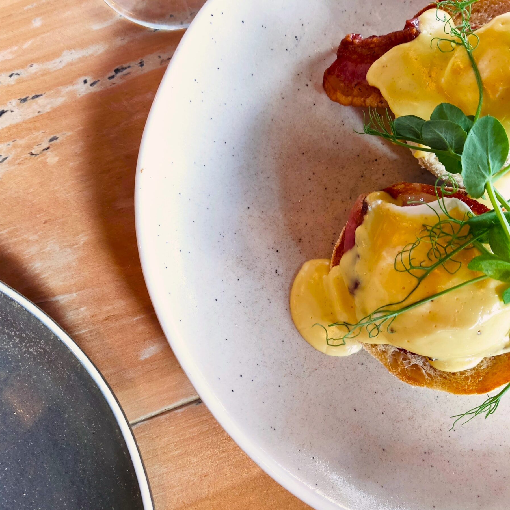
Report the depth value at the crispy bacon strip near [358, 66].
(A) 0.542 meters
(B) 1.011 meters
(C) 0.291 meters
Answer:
C
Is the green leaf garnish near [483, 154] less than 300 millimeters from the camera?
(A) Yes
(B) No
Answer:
A
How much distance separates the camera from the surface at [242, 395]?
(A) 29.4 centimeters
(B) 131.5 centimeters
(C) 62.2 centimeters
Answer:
A
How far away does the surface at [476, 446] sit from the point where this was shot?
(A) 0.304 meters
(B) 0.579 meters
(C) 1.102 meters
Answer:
A
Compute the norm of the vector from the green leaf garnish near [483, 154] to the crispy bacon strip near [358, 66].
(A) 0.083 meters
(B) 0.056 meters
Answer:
A
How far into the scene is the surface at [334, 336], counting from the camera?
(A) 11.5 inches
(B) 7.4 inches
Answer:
A
